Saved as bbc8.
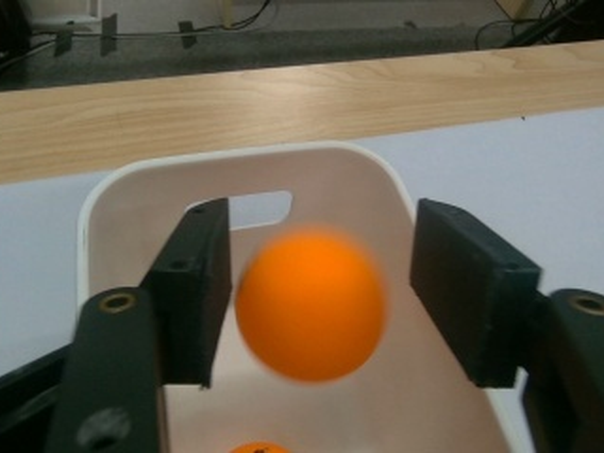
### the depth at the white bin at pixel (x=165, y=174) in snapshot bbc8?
roughly 5.1in

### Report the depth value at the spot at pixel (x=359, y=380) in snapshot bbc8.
roughly 7.4in

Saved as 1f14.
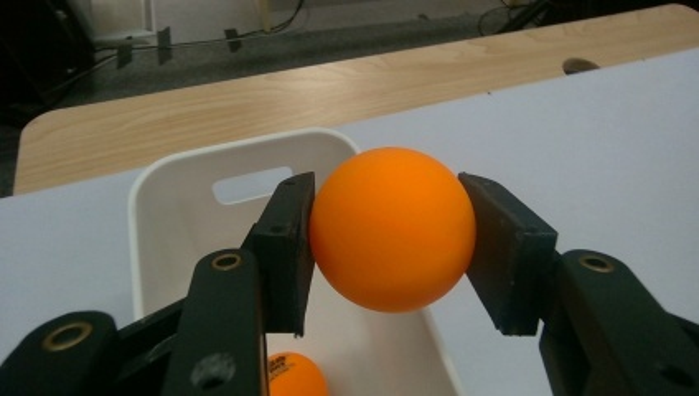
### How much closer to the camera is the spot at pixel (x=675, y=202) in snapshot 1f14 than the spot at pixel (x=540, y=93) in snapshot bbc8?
3.2in

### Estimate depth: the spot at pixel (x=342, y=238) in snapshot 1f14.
roughly 3.3in

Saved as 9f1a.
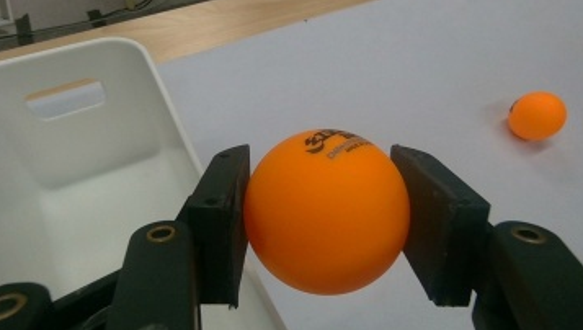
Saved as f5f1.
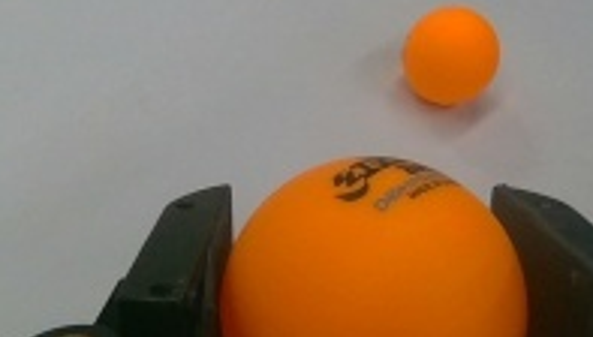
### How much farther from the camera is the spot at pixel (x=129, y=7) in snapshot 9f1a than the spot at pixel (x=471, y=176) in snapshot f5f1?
47.4in

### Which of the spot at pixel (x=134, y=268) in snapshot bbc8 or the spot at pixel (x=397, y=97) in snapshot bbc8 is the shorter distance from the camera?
the spot at pixel (x=134, y=268) in snapshot bbc8

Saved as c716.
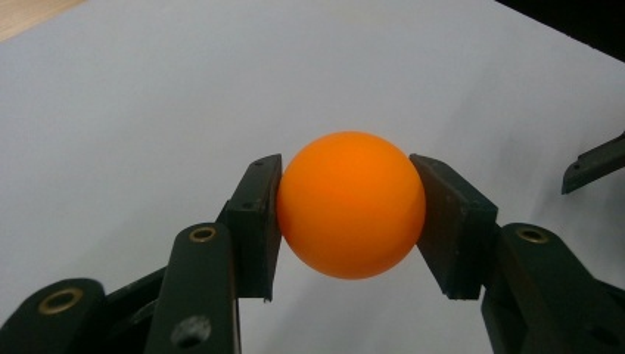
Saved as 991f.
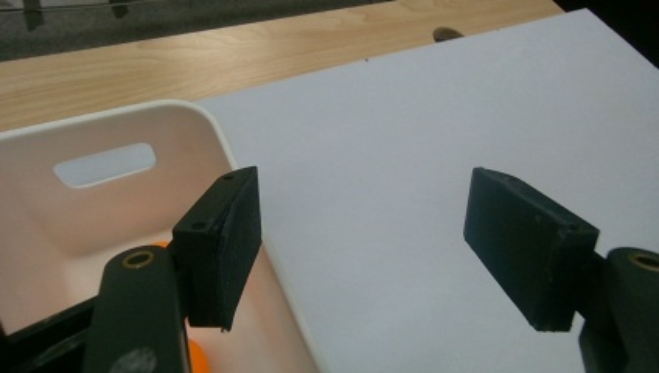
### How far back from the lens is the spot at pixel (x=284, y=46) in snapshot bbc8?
roughly 57.0in

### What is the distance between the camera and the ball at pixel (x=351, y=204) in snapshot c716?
roughly 3.2in

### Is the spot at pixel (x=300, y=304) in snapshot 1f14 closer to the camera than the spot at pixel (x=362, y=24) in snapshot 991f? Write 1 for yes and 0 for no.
1

